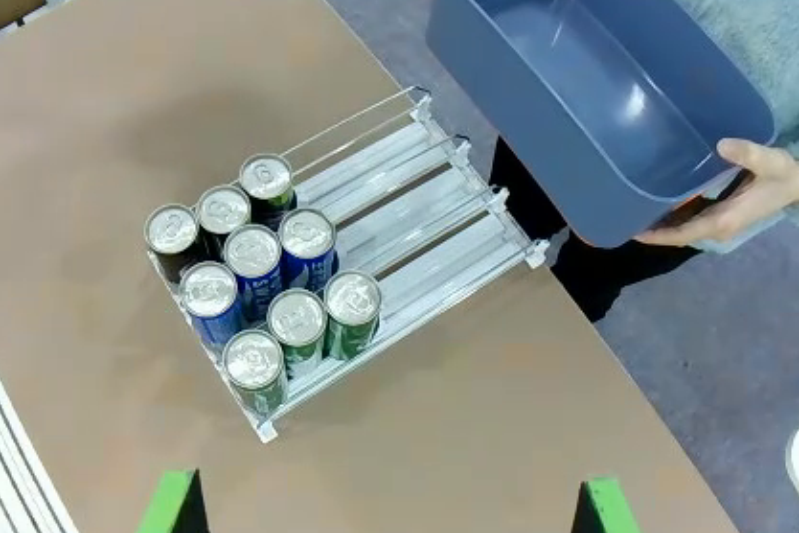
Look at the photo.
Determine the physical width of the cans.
1.6 inches
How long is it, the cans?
2.8 inches
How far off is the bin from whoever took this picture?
24.1 inches
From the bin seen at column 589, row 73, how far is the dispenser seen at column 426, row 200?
10.0 inches
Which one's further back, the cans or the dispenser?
the dispenser
